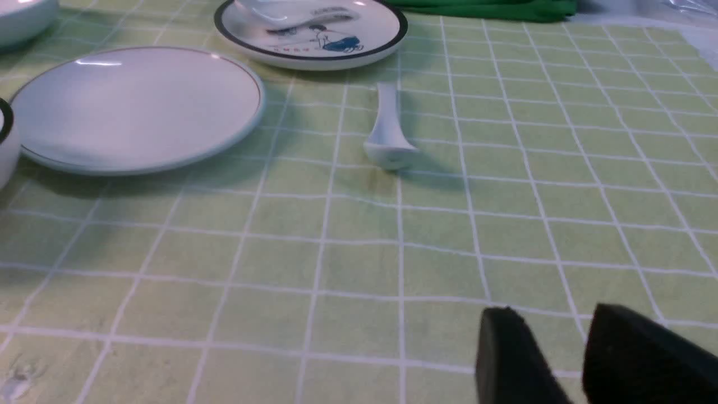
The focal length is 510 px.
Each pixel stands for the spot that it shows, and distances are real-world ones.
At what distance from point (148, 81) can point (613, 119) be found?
0.40 m

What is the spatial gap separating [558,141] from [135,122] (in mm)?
333

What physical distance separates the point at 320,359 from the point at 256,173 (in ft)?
0.51

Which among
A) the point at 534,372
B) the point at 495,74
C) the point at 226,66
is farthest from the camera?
the point at 495,74

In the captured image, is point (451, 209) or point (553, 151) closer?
point (451, 209)

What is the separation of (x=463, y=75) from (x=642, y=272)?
0.854ft

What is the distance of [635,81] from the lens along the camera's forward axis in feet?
1.68

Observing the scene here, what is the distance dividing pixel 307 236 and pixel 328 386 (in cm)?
10.1

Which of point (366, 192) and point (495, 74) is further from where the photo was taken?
point (495, 74)

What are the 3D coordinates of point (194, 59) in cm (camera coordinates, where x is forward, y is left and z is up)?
(44.4, 15.1, 13.2)

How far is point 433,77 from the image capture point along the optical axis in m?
0.49

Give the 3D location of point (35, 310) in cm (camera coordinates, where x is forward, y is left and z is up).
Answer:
(26.2, 17.1, -5.1)

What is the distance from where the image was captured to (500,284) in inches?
11.75

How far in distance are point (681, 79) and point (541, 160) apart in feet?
0.79

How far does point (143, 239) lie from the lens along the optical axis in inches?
11.98

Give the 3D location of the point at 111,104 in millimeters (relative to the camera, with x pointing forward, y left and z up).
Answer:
(399, 200, 84)

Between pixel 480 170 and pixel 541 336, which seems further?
pixel 480 170

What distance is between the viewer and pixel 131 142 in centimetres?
36.3

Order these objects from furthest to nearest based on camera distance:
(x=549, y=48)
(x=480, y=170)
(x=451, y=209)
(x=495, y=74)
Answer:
(x=549, y=48), (x=495, y=74), (x=480, y=170), (x=451, y=209)

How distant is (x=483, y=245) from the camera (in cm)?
32.2

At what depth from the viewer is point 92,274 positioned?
0.926 ft

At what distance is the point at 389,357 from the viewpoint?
0.26 meters

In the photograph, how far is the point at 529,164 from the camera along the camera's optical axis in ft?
1.28
